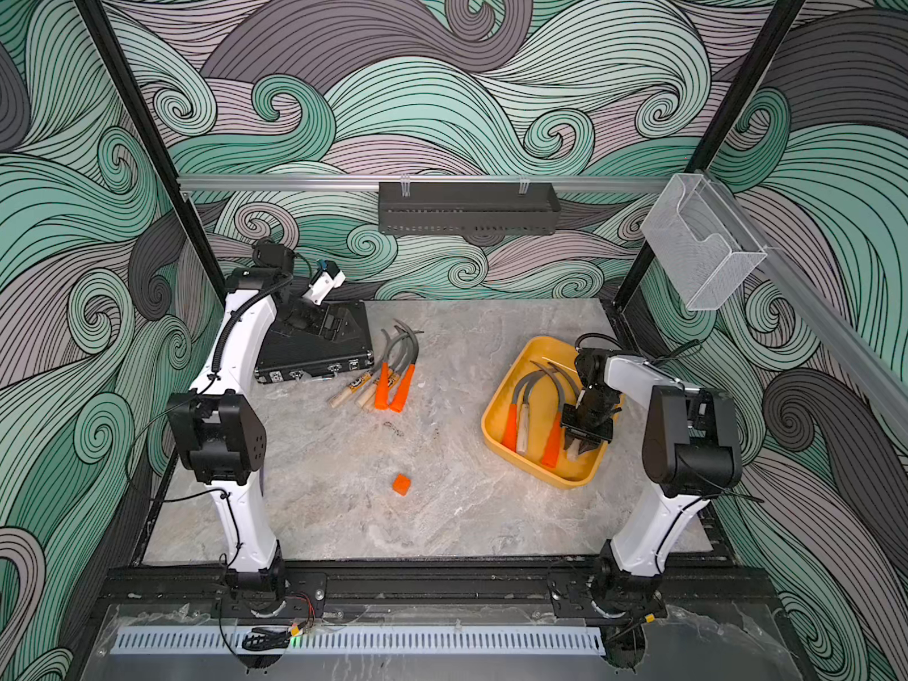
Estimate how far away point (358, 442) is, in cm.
95.3
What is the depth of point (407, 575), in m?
0.781
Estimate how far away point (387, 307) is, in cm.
123.0
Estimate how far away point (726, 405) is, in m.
0.524
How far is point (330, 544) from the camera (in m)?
0.809
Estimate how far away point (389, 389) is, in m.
1.023
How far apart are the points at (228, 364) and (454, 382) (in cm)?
63.5
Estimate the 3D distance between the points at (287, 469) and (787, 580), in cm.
96.9
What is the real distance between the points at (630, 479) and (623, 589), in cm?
29.5
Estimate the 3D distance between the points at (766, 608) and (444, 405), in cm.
69.2
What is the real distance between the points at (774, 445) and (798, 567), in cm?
20.6
